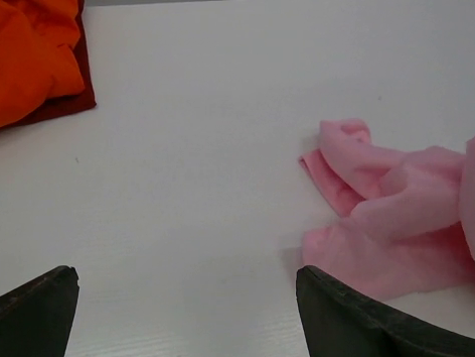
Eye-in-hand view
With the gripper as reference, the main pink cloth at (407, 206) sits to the right.
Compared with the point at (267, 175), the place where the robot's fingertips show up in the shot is lower.
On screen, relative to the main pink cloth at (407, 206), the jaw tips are lower.
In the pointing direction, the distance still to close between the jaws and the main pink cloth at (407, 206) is 0.163 m.
